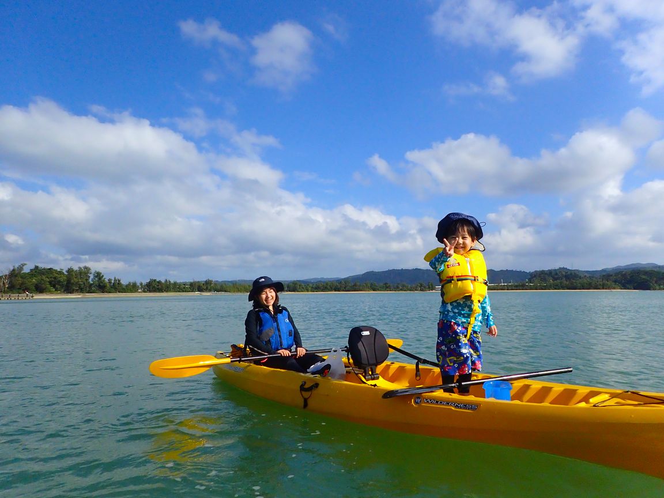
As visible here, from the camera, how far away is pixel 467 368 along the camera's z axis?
17.6 ft

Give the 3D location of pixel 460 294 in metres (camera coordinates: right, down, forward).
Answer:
(1.59, 0.57, 5.17)

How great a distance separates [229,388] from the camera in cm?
902

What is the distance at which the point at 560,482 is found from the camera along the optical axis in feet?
14.8

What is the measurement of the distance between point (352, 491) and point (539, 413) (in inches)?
87.9

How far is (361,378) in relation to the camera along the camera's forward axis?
21.6ft

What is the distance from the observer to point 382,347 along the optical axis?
649 cm

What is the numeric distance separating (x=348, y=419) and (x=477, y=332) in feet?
7.92

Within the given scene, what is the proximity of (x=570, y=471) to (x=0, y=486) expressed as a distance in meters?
6.41

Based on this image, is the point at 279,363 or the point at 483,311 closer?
the point at 483,311

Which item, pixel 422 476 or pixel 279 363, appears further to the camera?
pixel 279 363

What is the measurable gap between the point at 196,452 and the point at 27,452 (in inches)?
91.8

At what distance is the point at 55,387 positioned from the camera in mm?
9531

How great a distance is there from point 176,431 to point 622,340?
15.4 meters

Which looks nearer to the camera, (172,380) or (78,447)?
(78,447)

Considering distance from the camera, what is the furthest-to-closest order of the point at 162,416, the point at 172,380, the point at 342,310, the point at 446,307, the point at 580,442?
the point at 342,310, the point at 172,380, the point at 162,416, the point at 446,307, the point at 580,442

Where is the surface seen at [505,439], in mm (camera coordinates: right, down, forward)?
(2032, 2235, 4902)

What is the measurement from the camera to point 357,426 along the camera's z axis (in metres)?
6.27

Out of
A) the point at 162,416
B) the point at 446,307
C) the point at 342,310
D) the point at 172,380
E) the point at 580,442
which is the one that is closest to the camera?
the point at 580,442

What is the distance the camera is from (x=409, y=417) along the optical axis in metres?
5.60

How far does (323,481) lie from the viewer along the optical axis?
474cm

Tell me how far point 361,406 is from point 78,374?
8.54 meters

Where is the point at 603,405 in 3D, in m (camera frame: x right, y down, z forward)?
(3.01, 1.74, 4.64)
